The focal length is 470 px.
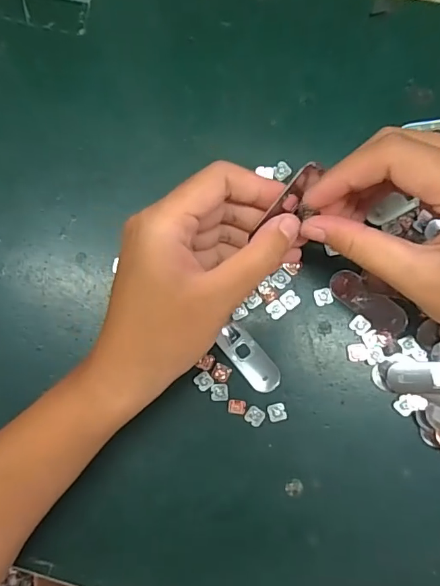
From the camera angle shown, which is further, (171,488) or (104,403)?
(171,488)

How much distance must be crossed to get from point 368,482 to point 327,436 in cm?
3.5

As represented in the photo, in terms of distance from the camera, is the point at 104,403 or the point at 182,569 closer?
the point at 104,403

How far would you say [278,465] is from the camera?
0.279 m

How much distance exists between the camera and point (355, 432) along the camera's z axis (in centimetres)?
28.1

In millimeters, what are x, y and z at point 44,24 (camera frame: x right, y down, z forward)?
(-118, -181, 313)

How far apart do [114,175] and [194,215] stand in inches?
4.37

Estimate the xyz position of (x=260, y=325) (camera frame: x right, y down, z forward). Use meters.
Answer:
(0.024, 0.020, 0.287)

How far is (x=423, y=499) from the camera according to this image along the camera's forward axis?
277mm

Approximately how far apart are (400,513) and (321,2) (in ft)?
1.040

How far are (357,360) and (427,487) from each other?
80mm

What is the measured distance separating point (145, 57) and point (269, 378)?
0.220 meters

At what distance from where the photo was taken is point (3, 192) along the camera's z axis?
0.302 m

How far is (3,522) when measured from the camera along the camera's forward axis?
0.724 ft

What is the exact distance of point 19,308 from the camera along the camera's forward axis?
11.44 inches

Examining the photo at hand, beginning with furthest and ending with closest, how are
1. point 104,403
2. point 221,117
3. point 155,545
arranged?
point 221,117
point 155,545
point 104,403

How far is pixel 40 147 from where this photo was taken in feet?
0.998

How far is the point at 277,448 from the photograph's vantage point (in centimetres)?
28.0

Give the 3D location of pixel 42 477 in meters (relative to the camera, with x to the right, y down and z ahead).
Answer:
(-0.086, 0.089, 0.219)

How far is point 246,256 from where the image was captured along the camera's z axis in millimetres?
219

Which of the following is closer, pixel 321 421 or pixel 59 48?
pixel 321 421

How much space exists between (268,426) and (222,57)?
0.768ft

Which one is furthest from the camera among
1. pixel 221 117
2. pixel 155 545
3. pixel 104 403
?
pixel 221 117
